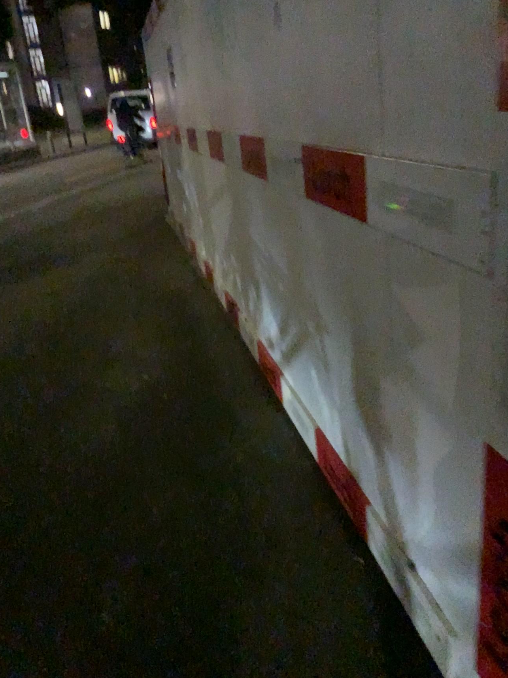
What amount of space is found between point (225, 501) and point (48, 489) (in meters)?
0.72

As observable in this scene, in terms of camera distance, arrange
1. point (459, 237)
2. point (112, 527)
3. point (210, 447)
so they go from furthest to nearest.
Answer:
point (210, 447)
point (112, 527)
point (459, 237)

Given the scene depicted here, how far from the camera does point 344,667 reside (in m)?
1.48

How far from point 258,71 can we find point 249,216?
0.76 metres

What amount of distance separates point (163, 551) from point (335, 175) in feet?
4.08

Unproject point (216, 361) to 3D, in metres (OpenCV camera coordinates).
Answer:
(-0.20, 0.12, 3.37)

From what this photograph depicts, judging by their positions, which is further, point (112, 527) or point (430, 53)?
point (112, 527)

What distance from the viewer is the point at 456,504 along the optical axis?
1.22 meters

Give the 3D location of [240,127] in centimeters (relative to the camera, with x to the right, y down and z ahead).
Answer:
(-6, -90, 271)

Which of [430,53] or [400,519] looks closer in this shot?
[430,53]

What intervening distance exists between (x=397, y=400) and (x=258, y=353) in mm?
1638

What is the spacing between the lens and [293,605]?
1.70 m

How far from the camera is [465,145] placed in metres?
0.96

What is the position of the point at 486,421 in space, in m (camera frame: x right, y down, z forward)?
(0.37, 0.13, 1.02)

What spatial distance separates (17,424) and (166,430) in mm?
758

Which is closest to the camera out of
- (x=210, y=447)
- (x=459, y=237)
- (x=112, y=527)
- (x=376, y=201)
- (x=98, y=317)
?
(x=459, y=237)

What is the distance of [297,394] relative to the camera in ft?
8.09

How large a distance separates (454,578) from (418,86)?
953 mm

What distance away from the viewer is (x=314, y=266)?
78.5 inches

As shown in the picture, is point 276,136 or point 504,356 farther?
point 276,136

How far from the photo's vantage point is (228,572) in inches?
73.0

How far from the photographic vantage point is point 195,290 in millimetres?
4752

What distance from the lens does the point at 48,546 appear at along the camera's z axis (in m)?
2.07
